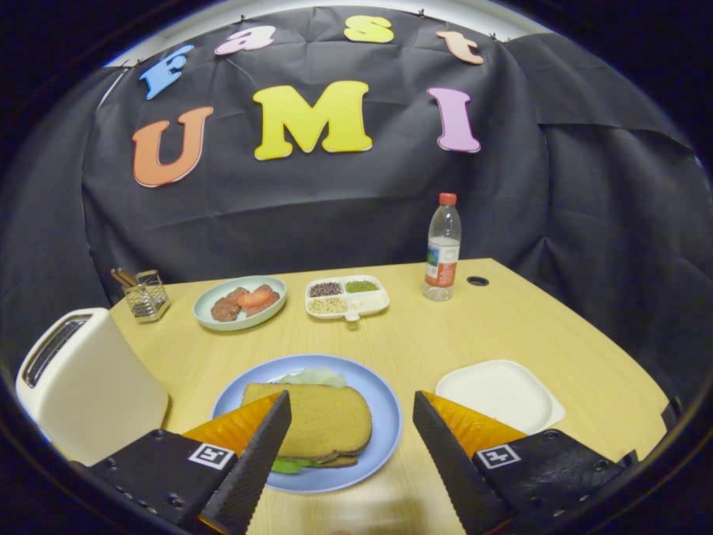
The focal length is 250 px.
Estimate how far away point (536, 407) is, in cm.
20.5
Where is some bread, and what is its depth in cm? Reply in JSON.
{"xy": [328, 433], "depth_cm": 18.4}
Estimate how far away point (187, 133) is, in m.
0.500
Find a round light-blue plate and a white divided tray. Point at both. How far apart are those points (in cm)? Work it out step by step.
Round light-blue plate: at (366, 381), depth ≈ 27.4 cm
White divided tray: at (359, 304), depth ≈ 47.1 cm
Offset in the image plane ≈ 8.9 cm
Depth offset = 47.1 - 27.4 = 19.7 cm
Straight-line distance = √(offset in the image plane² + depth offset²) = √(8.9² + 19.7²) = 21.6 cm
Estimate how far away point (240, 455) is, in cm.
6.7
